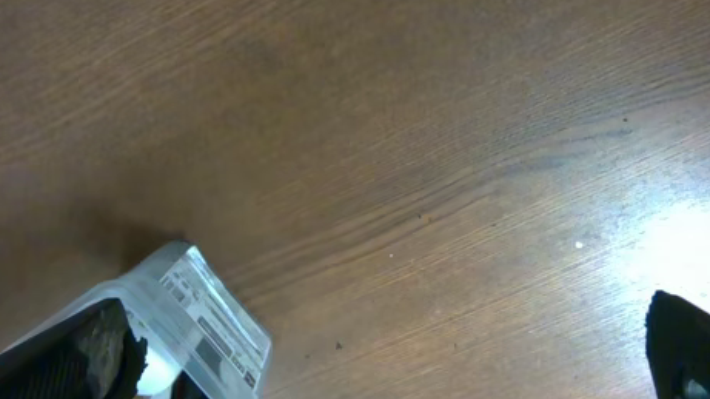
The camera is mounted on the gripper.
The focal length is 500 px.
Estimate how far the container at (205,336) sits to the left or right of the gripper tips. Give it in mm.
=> left by 97
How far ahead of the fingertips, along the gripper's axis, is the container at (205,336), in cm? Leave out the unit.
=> 15
